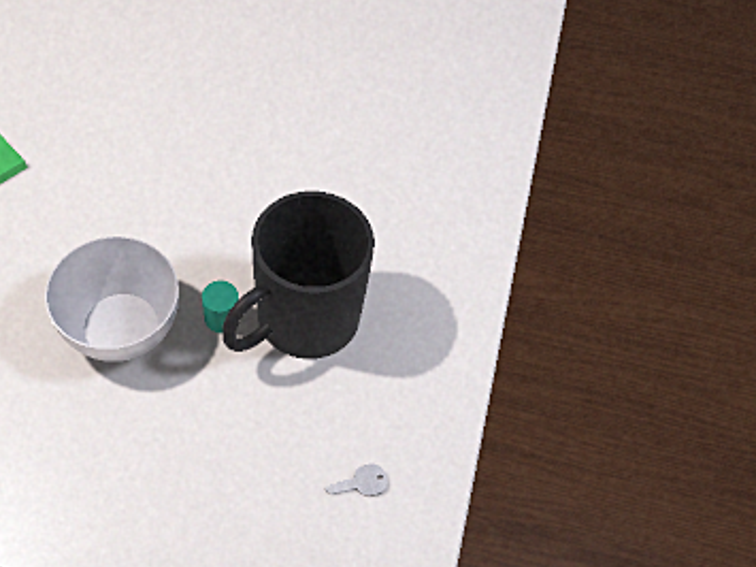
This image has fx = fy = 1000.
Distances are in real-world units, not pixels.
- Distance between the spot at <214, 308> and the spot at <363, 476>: 165 millimeters
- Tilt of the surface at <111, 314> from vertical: 90 deg
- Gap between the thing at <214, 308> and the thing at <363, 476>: 146 millimeters
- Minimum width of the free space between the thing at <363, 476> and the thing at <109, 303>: 159 millimeters
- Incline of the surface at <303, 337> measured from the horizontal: 88 deg
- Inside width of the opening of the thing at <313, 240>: 77 millimeters
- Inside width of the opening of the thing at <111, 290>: 92 millimeters
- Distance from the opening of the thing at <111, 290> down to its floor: 49 millimeters
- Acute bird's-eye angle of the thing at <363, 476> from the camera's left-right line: 15 deg
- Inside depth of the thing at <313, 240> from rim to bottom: 96 millimeters
